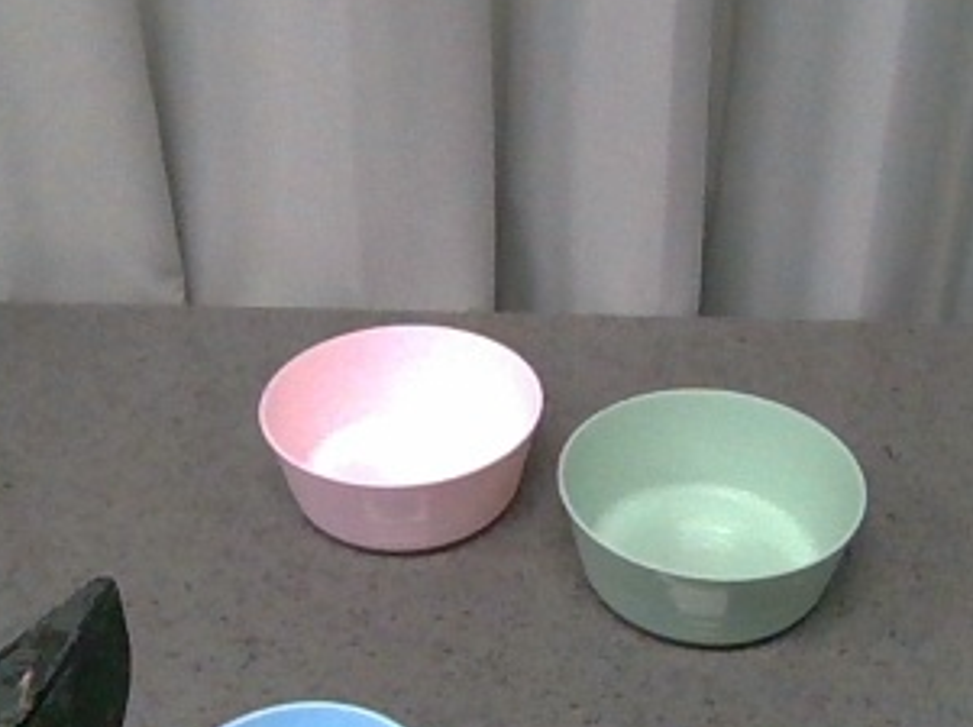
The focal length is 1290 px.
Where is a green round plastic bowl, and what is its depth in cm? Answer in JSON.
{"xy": [709, 502], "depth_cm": 55.1}
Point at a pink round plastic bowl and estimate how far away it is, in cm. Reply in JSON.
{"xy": [395, 424], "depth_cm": 60.2}
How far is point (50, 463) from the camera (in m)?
0.588
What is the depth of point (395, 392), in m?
0.604
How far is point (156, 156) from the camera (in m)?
0.682
